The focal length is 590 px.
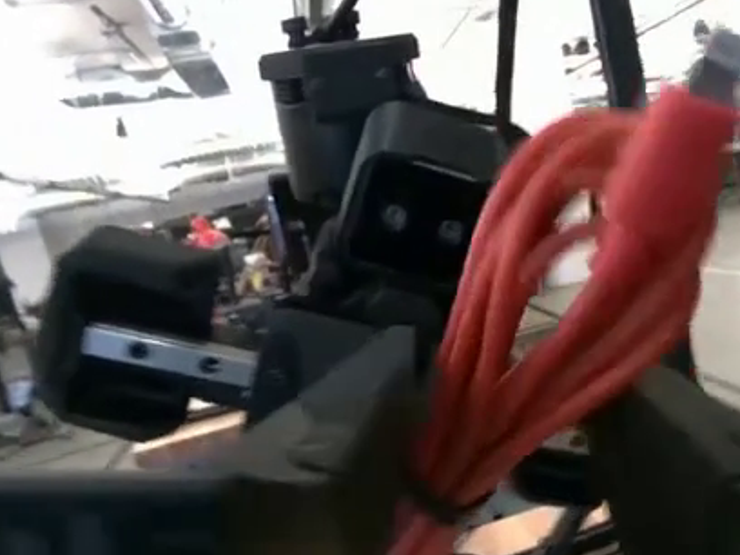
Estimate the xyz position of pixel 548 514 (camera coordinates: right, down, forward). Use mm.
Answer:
(256, 339, 819)

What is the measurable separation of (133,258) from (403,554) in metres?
0.121

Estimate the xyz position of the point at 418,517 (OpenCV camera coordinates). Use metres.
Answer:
(0.008, 0.038, 0.094)

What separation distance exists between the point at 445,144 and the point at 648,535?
0.456 ft

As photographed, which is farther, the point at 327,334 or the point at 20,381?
the point at 20,381

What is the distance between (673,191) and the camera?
0.208ft

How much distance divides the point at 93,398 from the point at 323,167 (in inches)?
4.51

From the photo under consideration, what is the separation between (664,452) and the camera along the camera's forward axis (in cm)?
6.9

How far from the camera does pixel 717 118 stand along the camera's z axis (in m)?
0.059

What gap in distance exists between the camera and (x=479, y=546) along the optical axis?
0.787 m

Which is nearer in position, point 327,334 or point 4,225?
point 327,334

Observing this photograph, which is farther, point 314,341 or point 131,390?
point 131,390

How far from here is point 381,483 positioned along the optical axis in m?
0.077

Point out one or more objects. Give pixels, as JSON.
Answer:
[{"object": "red cable", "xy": [486, 432]}]

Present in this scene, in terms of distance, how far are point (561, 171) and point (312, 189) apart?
0.177 metres

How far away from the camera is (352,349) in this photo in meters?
0.172

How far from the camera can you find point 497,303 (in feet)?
0.272

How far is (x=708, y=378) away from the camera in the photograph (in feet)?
10.853
